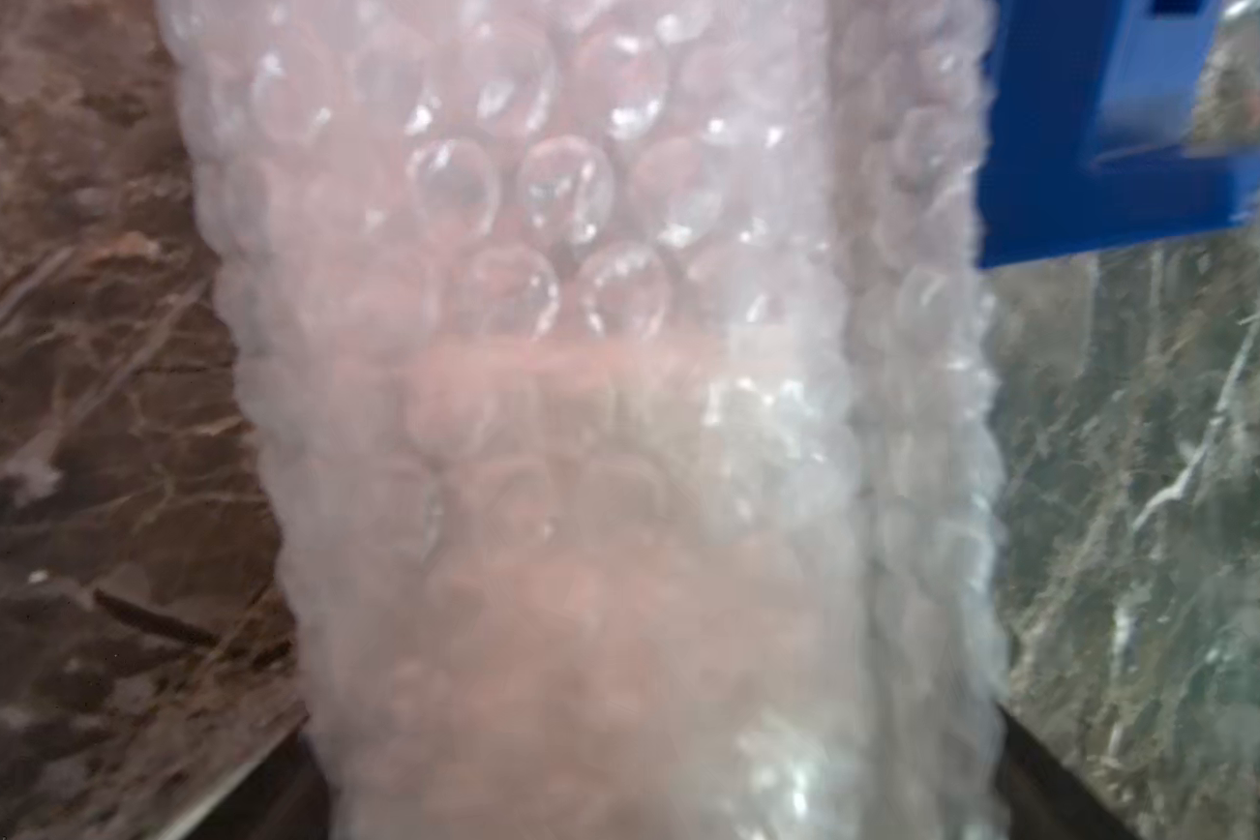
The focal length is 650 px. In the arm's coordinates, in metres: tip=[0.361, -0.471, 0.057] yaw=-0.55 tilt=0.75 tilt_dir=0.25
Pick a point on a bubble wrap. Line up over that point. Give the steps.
Bubble wrap: pixel (575, 27)
Where the gripper would land: (555, 626)
Gap right in the image ≈ -0.026 m, ignoring height (the point only appears right of the landing spot because of the viewpoint)
Gap up in the image ≈ 0.077 m
Image right, in the arm's axes = (cos(yaw), sin(yaw)) = (cos(-0.55), sin(-0.55)) = (0.853, -0.523)
Image up, in the arm's axes = (-sin(yaw), cos(yaw)) = (0.523, 0.853)
Move = gap right × image right + gap up × image up = -0.026 × (0.853, -0.523) + 0.077 × (0.523, 0.853) = (0.018, 0.079) m
Target = tip + move = (0.361, -0.471) + (0.018, 0.079) = (0.379, -0.392) m
Distance to move = √(0.018² + 0.079²) = 0.081 m
Lined up already (within 0.02 m)? 0.081 ≥ 0.02, so no
